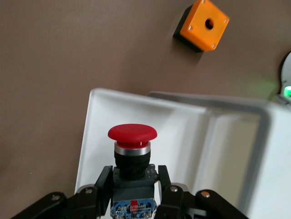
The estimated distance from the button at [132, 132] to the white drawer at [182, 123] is 0.139 m.
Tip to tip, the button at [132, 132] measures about 0.037 m.
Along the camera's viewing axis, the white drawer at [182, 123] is 0.258 m out.
